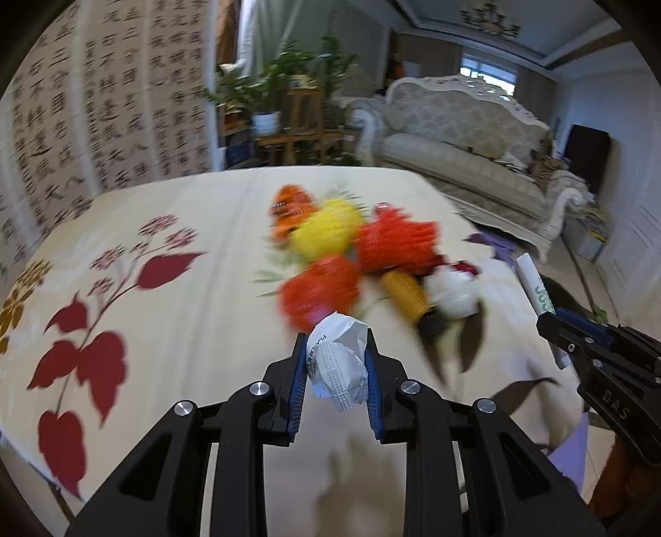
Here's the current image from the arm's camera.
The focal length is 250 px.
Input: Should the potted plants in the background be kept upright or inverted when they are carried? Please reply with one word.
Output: Upright
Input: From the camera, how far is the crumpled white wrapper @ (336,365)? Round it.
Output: 0.09 metres.
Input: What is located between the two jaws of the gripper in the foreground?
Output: A crumpled white piece of paper-like material with printing on it is between the two jaws.
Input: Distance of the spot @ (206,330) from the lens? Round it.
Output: 0.18 metres.
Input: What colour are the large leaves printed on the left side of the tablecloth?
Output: The large leaves printed on the left side of the tablecloth are dark red.
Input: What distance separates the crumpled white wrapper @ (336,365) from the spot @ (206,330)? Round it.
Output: 0.13 metres.
